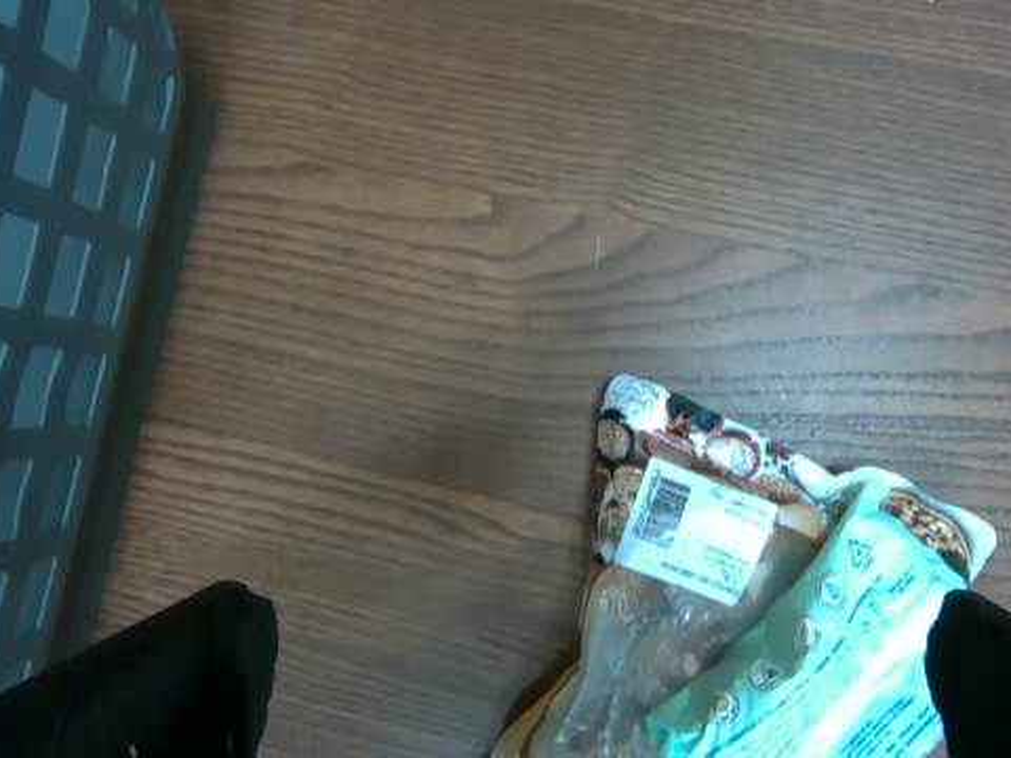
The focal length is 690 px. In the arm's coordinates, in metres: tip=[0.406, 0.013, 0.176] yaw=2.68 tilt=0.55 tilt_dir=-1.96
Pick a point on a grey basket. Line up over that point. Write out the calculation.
Grey basket: pixel (49, 74)
Spot straight below the gripper: (607, 514)
Offset right in the image ≈ -0.156 m
Offset up in the image ≈ 0.126 m
Image right, in the arm's axes = (cos(yaw), sin(yaw)) = (cos(2.68), sin(2.68)) = (-0.895, 0.445)
Image up, in the arm's axes = (-sin(yaw), cos(yaw)) = (-0.445, -0.895)
Move = offset right × image right + offset up × image up = -0.156 × (-0.895, 0.445) + 0.126 × (-0.445, -0.895) = (0.084, -0.182) m
Target = tip + move = (0.406, 0.013) + (0.084, -0.182) = (0.490, -0.169) m
Length of the move = √(0.084² + (-0.182)²) = 0.200 m
Lined up to begin with (within 0.02 m)? 0.200 ≥ 0.02, so no
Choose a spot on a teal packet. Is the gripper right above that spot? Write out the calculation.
Teal packet: pixel (811, 691)
Spot straight below the gripper: (607, 514)
Offset right in the image ≈ 0.067 m
Offset up in the image ≈ -0.055 m
Image right, in the arm's axes = (cos(yaw), sin(yaw)) = (cos(2.68), sin(2.68)) = (-0.895, 0.445)
Image up, in the arm's axes = (-sin(yaw), cos(yaw)) = (-0.445, -0.895)
Move = offset right × image right + offset up × image up = 0.067 × (-0.895, 0.445) + (-0.055) × (-0.445, -0.895) = (-0.035, 0.079) m
Target = tip + move = (0.406, 0.013) + (-0.035, 0.079) = (0.371, 0.092) m
Length of the move = √((-0.035)² + 0.079²) = 0.086 m
Lined up (within 0.02 m)? 0.086 ≥ 0.02, so no
